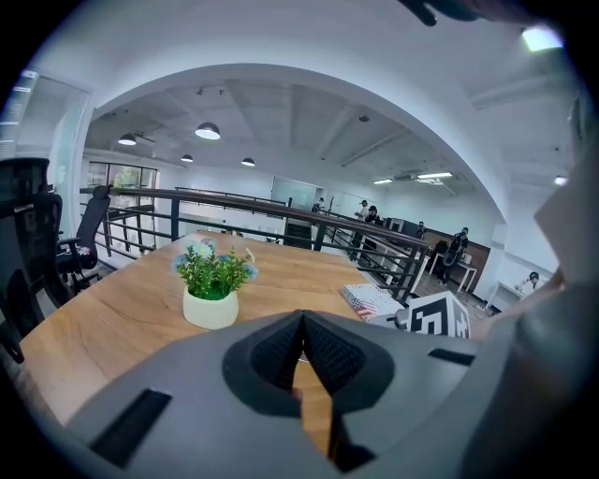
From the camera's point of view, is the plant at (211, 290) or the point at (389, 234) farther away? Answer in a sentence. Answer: As for the point at (389, 234) and the plant at (211, 290), the farther away is the point at (389, 234).
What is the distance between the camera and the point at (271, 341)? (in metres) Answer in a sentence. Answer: Relative to the camera, the point at (271, 341) sits at a depth of 0.067 metres.
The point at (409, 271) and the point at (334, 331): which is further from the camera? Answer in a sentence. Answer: Comparing the point at (334, 331) and the point at (409, 271), the more distant object is the point at (409, 271).
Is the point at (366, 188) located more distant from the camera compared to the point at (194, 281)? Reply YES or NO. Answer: YES.
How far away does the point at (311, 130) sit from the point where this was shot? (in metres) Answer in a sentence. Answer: The point at (311, 130) has a depth from the camera of 3.645 metres.
